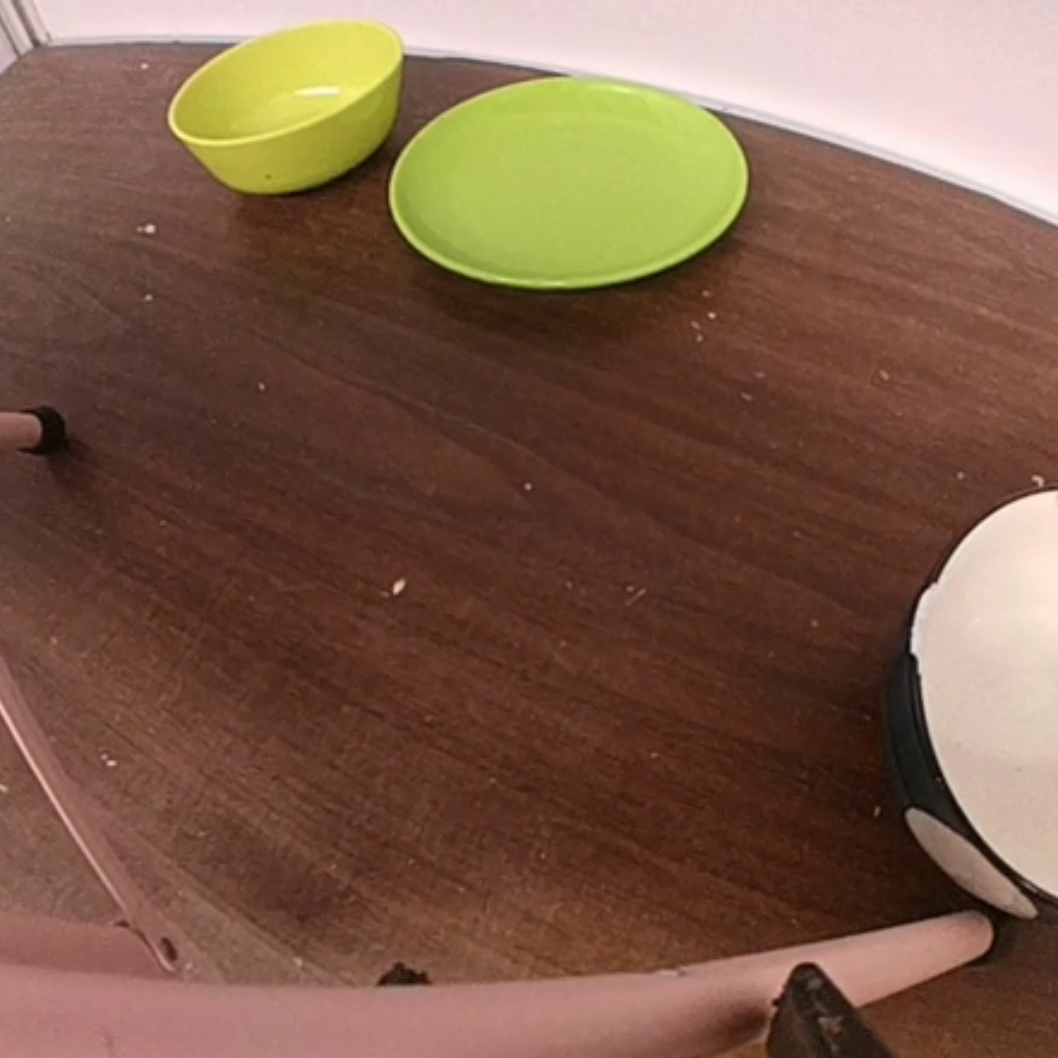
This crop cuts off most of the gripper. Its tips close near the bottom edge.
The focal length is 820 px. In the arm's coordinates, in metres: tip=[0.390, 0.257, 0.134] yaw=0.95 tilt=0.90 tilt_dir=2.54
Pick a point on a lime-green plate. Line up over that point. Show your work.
Lime-green plate: at (548, 181)
Where the gripper would land: (603, 1006)
Error right in the image ≈ -0.021 m
Error up in the image ≈ 0.308 m
Image right, in the arm's axes = (cos(yaw), sin(yaw)) = (cos(0.95), sin(0.95)) = (0.582, 0.813)
Image up, in the arm's axes = (-sin(yaw), cos(yaw)) = (-0.813, 0.582)
Move = error right × image right + error up × image up = -0.021 × (0.582, 0.813) + 0.308 × (-0.813, 0.582) = (-0.263, 0.162) m
Target = tip + move = (0.390, 0.257) + (-0.263, 0.162) = (0.127, 0.419) m
Length of the move = √((-0.263)² + 0.162²) = 0.309 m
Lined up before moving (within 0.02 m)? 0.309 ≥ 0.02, so no
